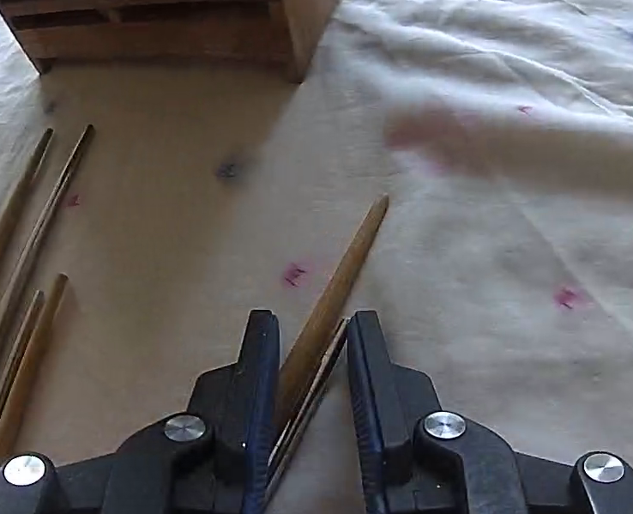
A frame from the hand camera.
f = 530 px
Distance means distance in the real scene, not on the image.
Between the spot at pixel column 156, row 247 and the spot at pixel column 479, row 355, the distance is 9.6 cm.
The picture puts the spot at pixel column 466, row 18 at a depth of 18.3 cm.
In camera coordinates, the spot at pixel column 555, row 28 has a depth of 17.3 cm.
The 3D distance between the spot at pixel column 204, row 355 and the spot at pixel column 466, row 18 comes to 15.3 cm.
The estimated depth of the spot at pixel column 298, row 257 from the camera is 14.5 cm.
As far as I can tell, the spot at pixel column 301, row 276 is 14.2 cm from the camera.
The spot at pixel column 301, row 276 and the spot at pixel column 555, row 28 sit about 13.5 cm from each other.
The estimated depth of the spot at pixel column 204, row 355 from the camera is 13.4 cm.
